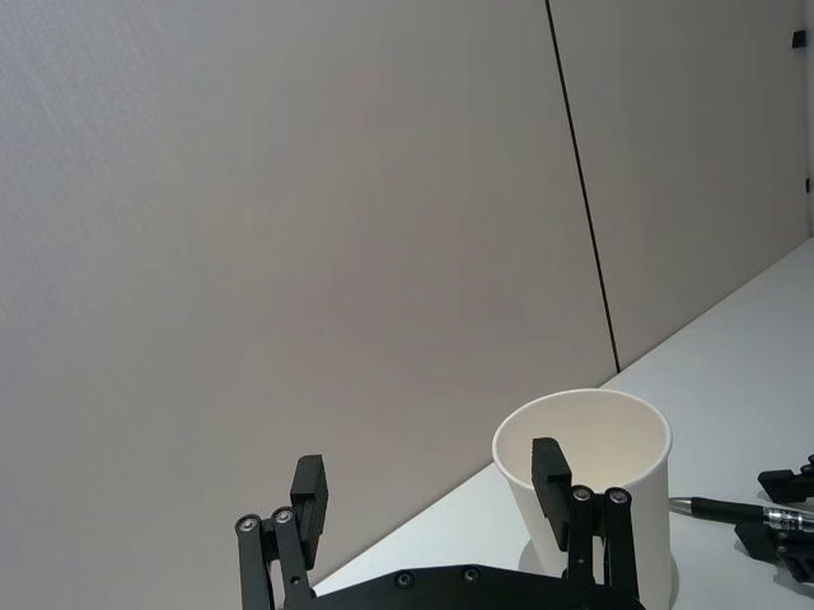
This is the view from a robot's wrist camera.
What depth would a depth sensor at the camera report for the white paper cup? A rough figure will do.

approximately 28 cm

